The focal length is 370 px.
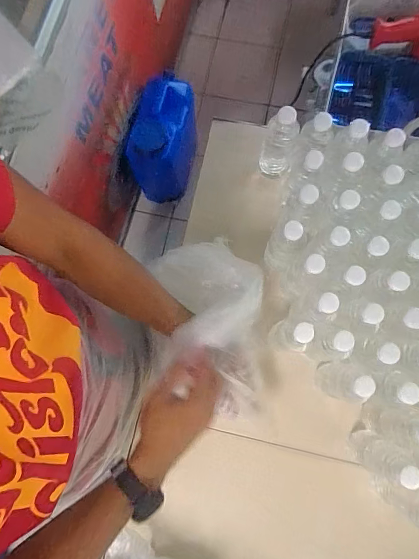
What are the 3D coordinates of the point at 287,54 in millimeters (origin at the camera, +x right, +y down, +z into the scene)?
(370, -1064, 1746)

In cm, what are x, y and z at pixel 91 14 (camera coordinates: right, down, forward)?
(-27.4, -61.5, 85.8)

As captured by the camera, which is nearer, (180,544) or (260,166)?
(180,544)

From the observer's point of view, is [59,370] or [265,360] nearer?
[59,370]

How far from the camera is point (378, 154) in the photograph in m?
0.596

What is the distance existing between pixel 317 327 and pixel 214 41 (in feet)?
5.843

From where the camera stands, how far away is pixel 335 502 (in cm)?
63.1

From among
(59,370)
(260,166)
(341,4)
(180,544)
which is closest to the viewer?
(59,370)

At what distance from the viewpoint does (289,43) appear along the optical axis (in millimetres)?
1750

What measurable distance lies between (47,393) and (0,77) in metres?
0.627

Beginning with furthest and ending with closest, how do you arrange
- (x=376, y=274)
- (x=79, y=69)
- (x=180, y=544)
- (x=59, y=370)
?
1. (x=79, y=69)
2. (x=180, y=544)
3. (x=376, y=274)
4. (x=59, y=370)

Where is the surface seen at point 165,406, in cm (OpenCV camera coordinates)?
(-5.2, 15.1, 44.0)

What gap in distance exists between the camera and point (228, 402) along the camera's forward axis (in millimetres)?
567

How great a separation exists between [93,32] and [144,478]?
38.29 inches

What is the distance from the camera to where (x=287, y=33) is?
5.767ft

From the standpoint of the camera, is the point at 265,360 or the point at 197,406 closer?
the point at 197,406

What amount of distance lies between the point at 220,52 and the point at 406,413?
1827 millimetres

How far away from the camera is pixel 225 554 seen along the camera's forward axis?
622mm

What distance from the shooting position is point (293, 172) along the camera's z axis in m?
0.713

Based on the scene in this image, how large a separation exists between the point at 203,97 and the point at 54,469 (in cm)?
178.4

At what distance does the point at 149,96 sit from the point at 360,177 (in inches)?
35.69

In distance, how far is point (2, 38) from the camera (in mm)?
691

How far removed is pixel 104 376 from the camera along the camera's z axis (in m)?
0.461
